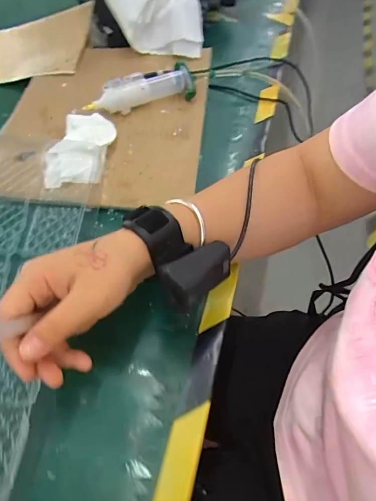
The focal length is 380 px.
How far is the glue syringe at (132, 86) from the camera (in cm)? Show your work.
Edges: (81, 110), (194, 84)
True span: about 14.9 cm
Apparent span = sqrt((194 - 81)^2 + (110 - 84)^2) = 116 px
Distance from the camera = focal length * true span / apparent span = 380 * 14.9 / 116 = 48.8 cm
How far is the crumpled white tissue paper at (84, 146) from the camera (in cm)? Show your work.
Edges: (79, 113), (79, 184)
True span: about 8.2 cm
Apparent span = 184 - 113 = 71 px
Distance from the camera = focal length * true span / apparent span = 380 * 8.2 / 71 = 43.9 cm
